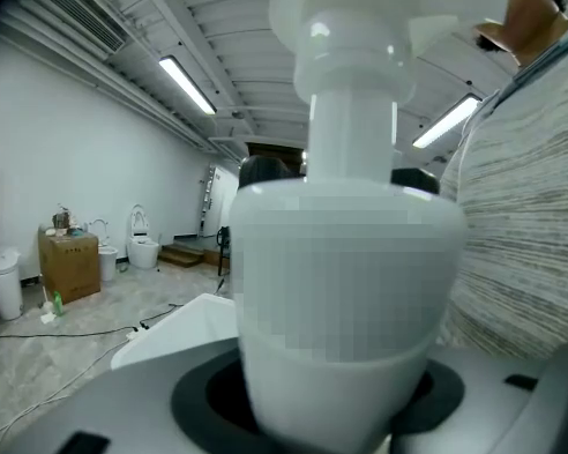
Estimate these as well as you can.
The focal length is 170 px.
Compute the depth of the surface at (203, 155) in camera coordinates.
~14.7 ft
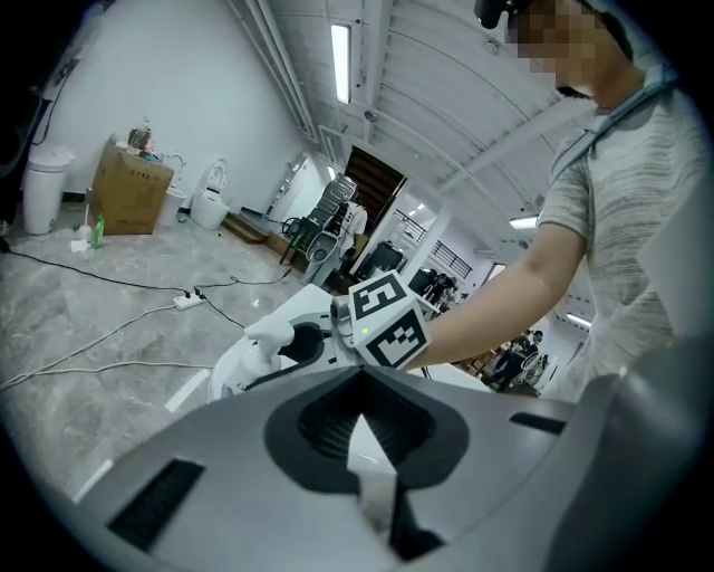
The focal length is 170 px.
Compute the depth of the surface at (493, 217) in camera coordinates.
~8.6 ft
